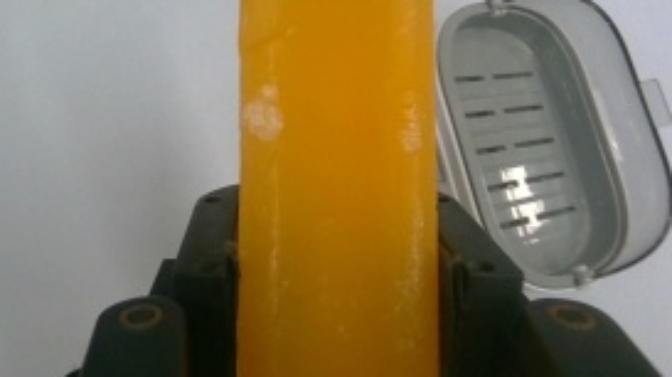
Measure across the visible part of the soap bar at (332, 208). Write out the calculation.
Real span ≈ 3.0 cm
Opposite edges: (240, 208), (434, 208)
Span in pixels = 434 − 240 = 194 px
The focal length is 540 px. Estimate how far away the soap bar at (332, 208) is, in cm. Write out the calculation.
Distance = focal length × real span / span in pixels = 540 × 3.0 / 194 = 8.4 cm
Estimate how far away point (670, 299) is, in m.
0.268
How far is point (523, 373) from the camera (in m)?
0.072
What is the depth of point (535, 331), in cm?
7.0
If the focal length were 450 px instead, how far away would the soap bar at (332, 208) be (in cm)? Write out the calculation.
Distance = focal length × real span / span in pixels = 450 × 3.0 / 194 = 7.0 cm
